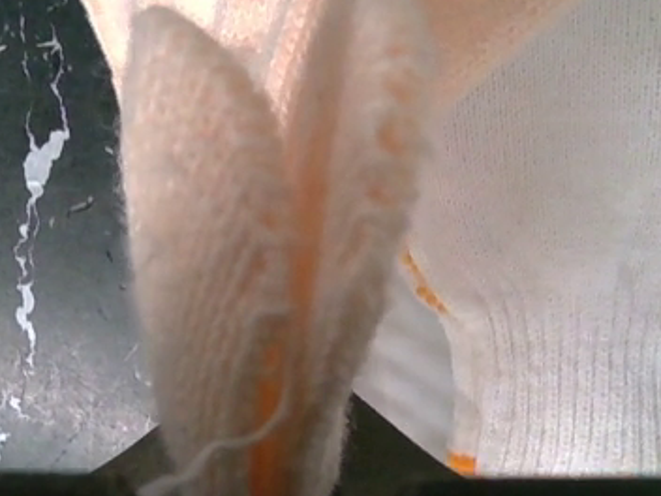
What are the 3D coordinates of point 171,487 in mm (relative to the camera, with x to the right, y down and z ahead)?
(-16, 24, 72)

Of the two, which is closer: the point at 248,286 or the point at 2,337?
the point at 248,286

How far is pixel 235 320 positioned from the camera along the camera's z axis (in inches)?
3.19

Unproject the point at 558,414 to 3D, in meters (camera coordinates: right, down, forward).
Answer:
(0.068, 0.050, 0.223)

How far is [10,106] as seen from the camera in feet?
0.860

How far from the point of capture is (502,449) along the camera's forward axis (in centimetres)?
22.7

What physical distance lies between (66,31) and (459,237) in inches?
6.00

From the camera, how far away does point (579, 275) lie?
0.728 feet

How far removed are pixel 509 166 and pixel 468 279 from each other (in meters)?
0.036

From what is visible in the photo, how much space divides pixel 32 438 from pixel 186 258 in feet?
0.799

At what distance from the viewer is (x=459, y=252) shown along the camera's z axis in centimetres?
22.7

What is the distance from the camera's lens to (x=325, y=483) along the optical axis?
77mm

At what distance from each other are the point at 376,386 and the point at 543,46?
0.124m

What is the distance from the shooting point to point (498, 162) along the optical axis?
22.1cm

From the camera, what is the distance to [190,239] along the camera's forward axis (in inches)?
3.28

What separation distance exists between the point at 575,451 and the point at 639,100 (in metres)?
0.104

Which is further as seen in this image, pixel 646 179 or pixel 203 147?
pixel 646 179

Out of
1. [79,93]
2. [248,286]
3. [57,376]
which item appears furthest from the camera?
[57,376]

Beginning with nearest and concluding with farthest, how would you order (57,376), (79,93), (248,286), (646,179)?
(248,286), (646,179), (79,93), (57,376)

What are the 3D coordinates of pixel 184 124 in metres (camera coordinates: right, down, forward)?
(-0.017, -0.014, 0.085)

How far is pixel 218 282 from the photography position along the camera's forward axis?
82 mm

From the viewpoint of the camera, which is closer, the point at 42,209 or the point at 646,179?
the point at 646,179

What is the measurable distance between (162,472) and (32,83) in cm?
21.8
